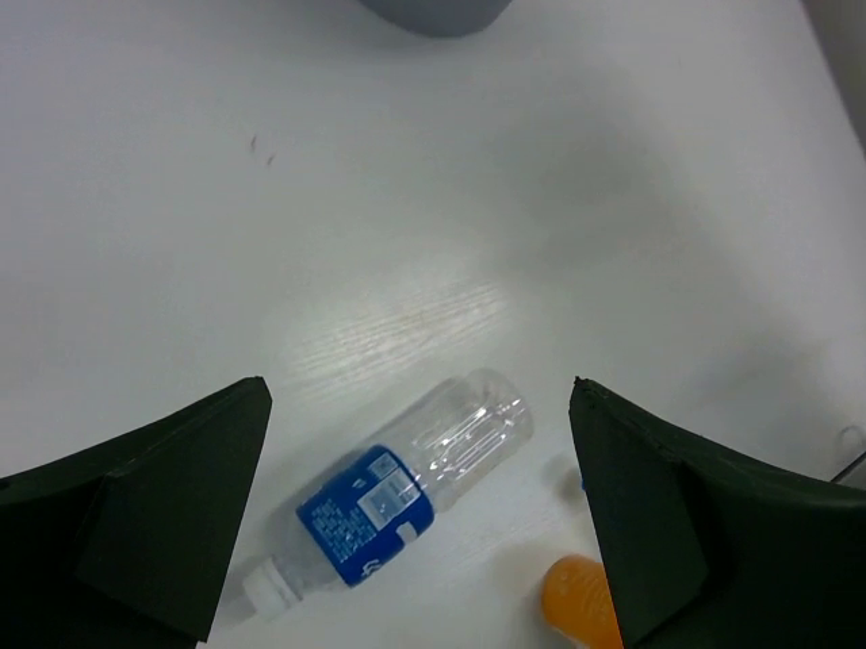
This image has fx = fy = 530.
Operator: If the orange bottle at (582, 594) were pushed directly toward the centre of the photo, which way would it move in the image, left or right? Return JSON.
Robot: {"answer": "left"}
Operator: If the image is read out row by row starting from the top, is the orange bottle at (582, 594) reached before the blue-labelled bottle at (406, 494)? Return JSON.
Robot: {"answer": "no"}
Operator: In which direction, rightward or leftward from the camera, would a sideways sweep of the orange bottle at (582, 594) bring it into contact with the blue-labelled bottle at (406, 494)? Return JSON.
Robot: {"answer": "leftward"}
Operator: If rows were numbered upward starting from the bottom edge, which of the blue-labelled bottle at (406, 494) or the orange bottle at (582, 594) would be in a higher-numbered row? Return JSON.
Robot: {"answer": "the blue-labelled bottle"}
